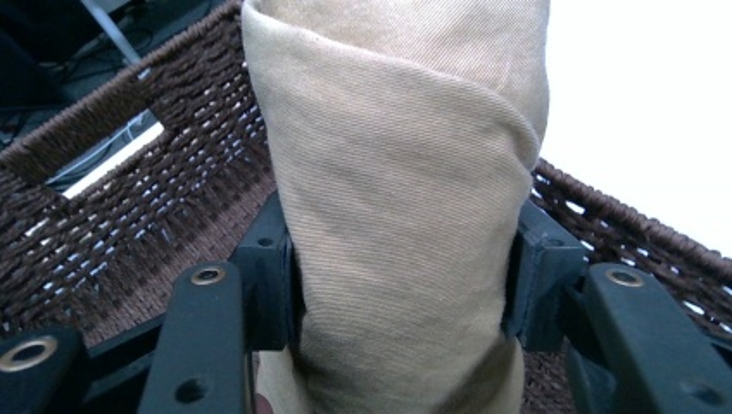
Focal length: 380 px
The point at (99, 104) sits 228 millimeters from the camera.
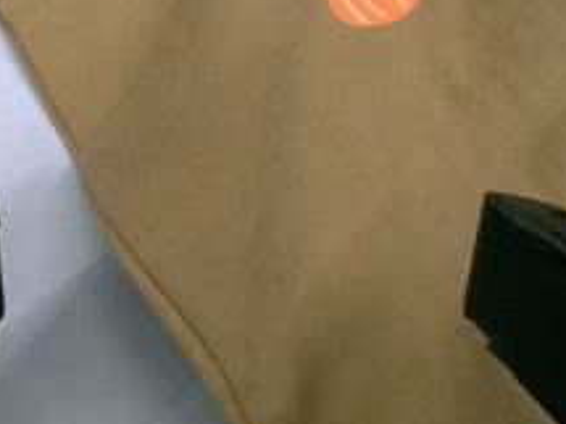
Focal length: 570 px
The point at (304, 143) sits 119 millimeters from the camera.
